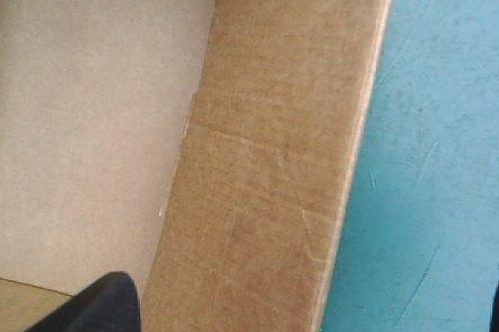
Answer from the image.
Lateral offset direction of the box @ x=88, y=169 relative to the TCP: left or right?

left

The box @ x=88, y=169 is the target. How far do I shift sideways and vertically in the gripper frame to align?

Left 11.4 centimetres / down 3.3 centimetres.

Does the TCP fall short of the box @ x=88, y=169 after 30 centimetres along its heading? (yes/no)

No.

